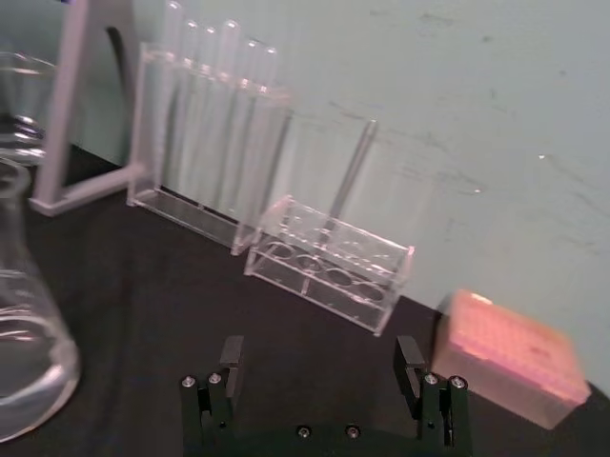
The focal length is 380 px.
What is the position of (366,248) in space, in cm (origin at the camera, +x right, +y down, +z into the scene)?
(7.5, 2.3, 44.0)

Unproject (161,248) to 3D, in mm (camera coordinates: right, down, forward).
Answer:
(-152, 21, 403)

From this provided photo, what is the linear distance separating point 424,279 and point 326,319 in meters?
0.140

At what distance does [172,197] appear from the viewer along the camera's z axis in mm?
494

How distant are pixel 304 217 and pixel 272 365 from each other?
0.191 meters

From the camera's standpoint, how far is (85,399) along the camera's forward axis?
0.243 meters

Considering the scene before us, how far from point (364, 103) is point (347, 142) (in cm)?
4.5

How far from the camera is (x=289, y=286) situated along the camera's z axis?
0.404m

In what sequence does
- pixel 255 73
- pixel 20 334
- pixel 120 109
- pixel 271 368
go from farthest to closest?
pixel 120 109
pixel 255 73
pixel 271 368
pixel 20 334

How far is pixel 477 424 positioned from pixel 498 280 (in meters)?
0.160

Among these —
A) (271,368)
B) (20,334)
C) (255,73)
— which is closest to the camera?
(20,334)

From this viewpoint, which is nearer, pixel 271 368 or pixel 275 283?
pixel 271 368

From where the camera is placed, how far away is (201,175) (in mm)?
501

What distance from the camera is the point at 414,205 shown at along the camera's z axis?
415mm

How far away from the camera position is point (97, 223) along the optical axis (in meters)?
0.408

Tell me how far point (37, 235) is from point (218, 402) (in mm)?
334

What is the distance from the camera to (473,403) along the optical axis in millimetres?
337

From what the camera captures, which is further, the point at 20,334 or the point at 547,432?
the point at 547,432

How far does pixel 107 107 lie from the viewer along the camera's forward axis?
1.700 ft

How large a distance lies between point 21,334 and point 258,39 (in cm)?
35.0

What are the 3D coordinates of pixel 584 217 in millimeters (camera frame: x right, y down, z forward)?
(273, -11, 360)

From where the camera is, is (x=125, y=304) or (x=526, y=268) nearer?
(x=125, y=304)

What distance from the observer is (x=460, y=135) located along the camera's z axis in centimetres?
37.2
